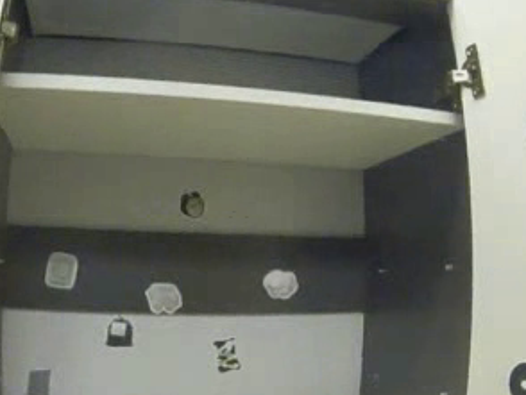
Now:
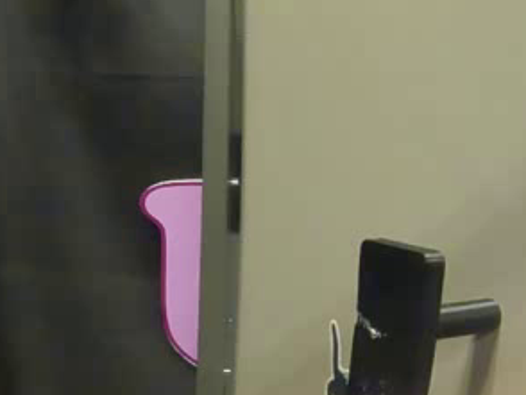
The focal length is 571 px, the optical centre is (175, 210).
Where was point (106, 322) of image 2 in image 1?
out of view
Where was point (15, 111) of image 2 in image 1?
out of view
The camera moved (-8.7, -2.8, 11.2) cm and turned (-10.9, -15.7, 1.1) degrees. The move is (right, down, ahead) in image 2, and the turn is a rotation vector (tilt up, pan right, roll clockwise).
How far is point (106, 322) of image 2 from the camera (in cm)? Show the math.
Same point in image 1: out of view, so can't triangulate
Depth ≈ 73.3 cm
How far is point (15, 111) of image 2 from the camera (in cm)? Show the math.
Same point in image 1: out of view, so can't triangulate
Depth ≈ 69.9 cm
